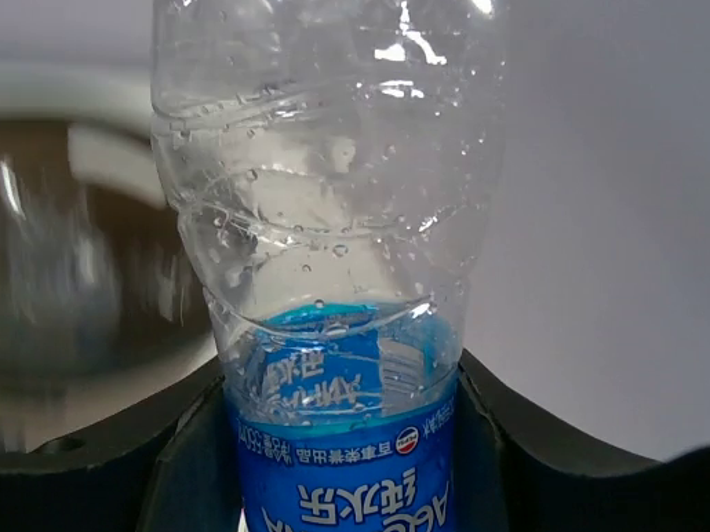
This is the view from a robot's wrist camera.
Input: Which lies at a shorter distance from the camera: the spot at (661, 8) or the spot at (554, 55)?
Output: spot at (661, 8)
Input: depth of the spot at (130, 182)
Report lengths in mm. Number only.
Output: 328
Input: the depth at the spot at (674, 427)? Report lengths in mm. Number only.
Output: 490
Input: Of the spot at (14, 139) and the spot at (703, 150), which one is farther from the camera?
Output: spot at (703, 150)
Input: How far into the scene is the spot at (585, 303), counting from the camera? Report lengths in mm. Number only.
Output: 541
